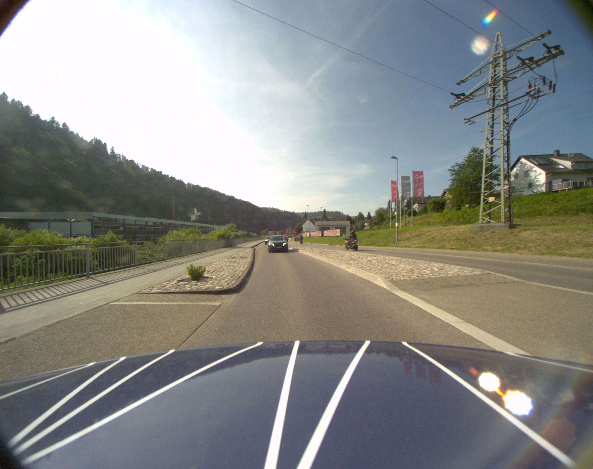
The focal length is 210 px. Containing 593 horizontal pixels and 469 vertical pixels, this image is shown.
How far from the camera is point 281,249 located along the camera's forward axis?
19.3m

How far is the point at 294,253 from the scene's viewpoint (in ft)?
61.4

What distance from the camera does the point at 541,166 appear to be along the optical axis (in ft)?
132

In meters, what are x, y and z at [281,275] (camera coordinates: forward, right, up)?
(8.90, -0.71, -1.63)

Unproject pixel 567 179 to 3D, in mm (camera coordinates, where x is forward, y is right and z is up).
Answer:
(39005, 50584, 10713)

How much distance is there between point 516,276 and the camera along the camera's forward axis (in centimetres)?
674

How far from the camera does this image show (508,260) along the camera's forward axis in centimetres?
955

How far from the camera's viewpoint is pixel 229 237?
28174 mm

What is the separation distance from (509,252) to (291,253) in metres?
14.1

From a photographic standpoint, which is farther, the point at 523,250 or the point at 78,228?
the point at 78,228

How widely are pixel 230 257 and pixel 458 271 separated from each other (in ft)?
45.9

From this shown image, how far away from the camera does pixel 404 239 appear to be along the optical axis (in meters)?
19.4

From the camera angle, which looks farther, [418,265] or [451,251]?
[451,251]

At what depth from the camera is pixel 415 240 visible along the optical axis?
1820 cm

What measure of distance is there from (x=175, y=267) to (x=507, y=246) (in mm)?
18271

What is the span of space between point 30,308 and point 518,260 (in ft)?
53.8

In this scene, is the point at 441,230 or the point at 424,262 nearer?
the point at 424,262

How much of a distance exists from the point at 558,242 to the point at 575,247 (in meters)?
0.84

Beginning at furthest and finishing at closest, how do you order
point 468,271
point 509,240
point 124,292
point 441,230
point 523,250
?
point 441,230
point 509,240
point 523,250
point 468,271
point 124,292

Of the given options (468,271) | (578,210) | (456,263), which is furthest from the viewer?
(578,210)

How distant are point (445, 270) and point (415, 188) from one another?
21.2 meters

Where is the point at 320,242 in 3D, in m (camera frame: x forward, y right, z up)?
(37.32, 4.03, -0.97)

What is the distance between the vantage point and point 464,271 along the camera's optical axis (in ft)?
22.6
